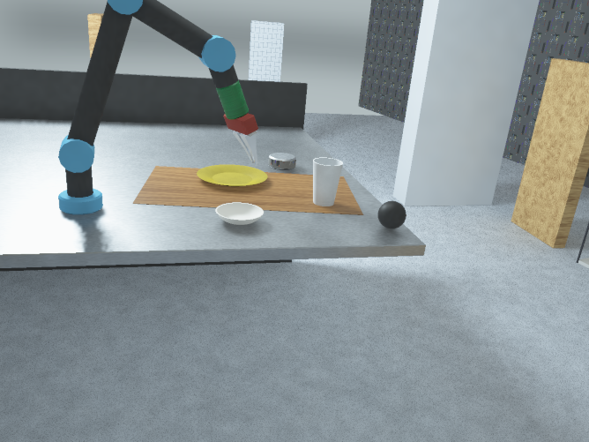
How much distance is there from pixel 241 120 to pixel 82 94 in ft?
1.10

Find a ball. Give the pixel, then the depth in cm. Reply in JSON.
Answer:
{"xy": [391, 214], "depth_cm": 118.3}

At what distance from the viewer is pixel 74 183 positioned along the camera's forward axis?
1.14 meters

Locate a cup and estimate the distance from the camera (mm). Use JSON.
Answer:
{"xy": [325, 180], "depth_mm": 1289}

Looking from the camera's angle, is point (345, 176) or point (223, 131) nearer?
point (345, 176)

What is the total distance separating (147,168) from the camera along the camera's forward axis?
4.940 feet

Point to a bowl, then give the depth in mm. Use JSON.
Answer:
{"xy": [239, 213], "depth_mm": 1222}

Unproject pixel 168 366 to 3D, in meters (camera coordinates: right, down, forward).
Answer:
(-0.403, 0.466, 1.677)

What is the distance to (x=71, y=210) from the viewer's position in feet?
3.74

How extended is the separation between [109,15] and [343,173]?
82.1cm

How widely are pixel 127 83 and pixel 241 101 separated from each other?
97.9cm

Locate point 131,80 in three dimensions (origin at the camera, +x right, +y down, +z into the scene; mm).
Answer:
(-618, -533, 1976)

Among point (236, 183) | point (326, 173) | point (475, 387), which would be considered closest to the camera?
point (326, 173)

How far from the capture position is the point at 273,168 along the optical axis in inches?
62.76

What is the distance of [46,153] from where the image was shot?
61.19 inches

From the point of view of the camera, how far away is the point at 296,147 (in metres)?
1.87

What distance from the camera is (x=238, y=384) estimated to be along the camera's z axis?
1.63 m

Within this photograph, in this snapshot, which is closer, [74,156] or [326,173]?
[74,156]

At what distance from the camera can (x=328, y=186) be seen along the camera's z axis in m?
1.30

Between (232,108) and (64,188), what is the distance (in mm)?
480

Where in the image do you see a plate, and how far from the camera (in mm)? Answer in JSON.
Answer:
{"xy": [232, 175], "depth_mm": 1490}
